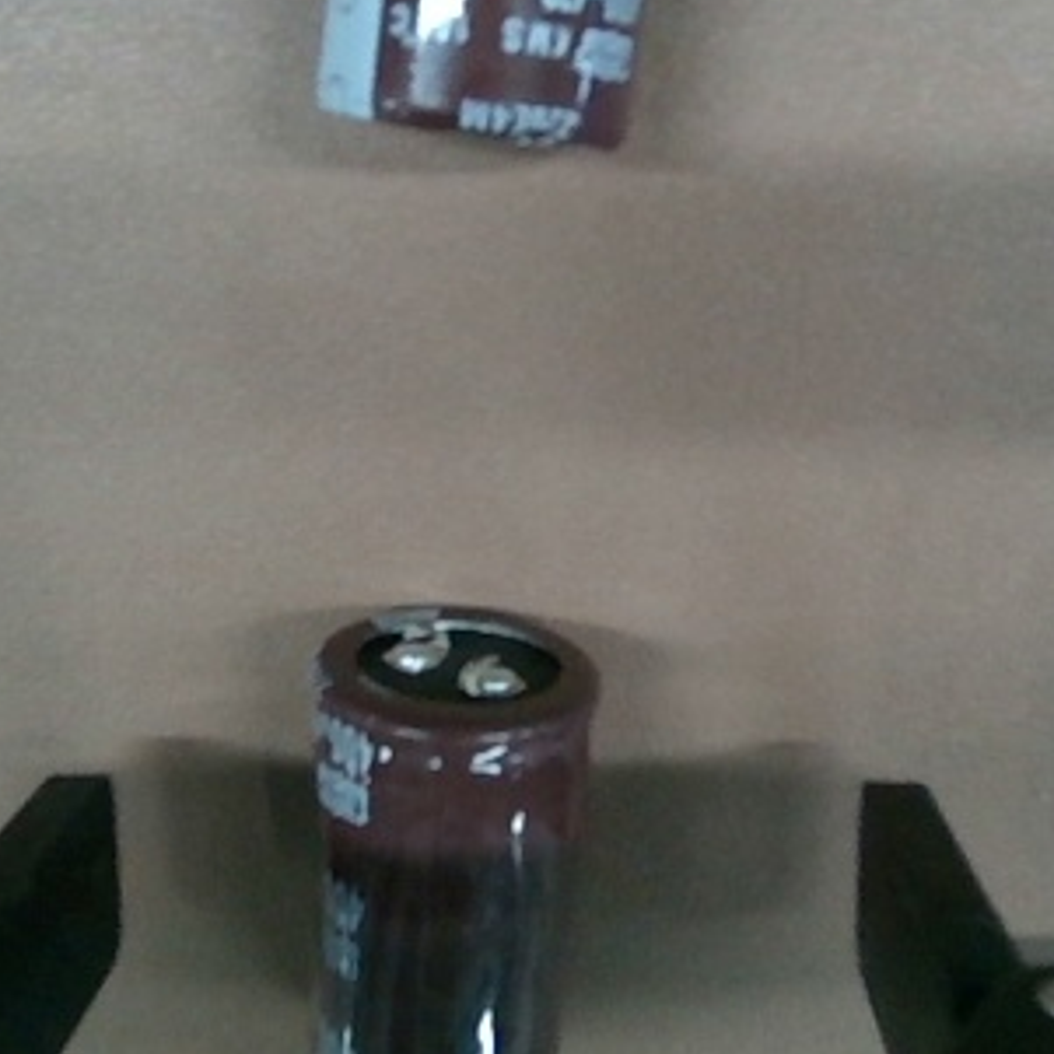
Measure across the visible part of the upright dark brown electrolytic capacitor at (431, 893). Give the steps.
Actual size: about 2.4 cm
Endpoints: (322, 888), (560, 900)
Size in pixels = sqrt((560 - 322)^2 + (900 - 888)^2) = 238 px
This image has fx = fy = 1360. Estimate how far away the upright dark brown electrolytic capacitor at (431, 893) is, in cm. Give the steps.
Depth = focal length * actual size / size in pixels = 1360 * 2.4 / 238 = 13.7 cm
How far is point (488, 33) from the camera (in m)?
0.115
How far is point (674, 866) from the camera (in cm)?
16.1
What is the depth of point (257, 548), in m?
0.154
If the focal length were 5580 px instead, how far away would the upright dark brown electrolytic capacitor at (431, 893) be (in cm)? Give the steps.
Depth = focal length * actual size / size in pixels = 5580 * 2.4 / 238 = 56.3 cm
